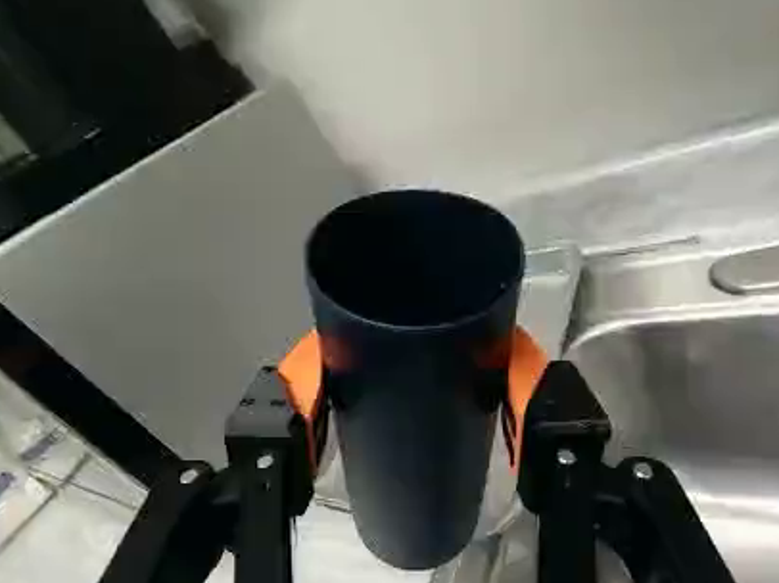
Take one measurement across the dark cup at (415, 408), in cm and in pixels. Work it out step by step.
True span ≈ 14.5 cm
Opposite edges: (415, 190), (415, 568)
Span in the image = 568 - 190 = 378 px
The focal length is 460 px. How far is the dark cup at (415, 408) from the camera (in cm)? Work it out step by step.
Depth = focal length · true span / span in the image = 460 · 14.5 / 378 = 17.6 cm
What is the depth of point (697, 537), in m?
0.102
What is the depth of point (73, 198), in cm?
34.8
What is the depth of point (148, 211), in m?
0.363
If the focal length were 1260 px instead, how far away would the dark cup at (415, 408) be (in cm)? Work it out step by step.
Depth = focal length · true span / span in the image = 1260 · 14.5 / 378 = 48.3 cm
